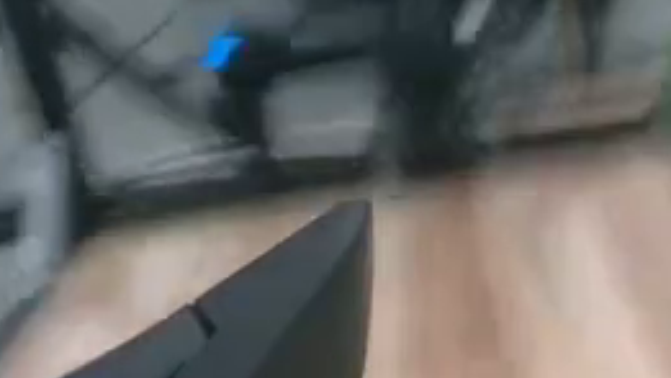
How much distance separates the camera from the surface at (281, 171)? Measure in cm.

89.5 centimeters

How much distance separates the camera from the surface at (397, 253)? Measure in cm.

75.9 centimeters

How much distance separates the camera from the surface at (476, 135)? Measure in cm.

94.0 centimeters

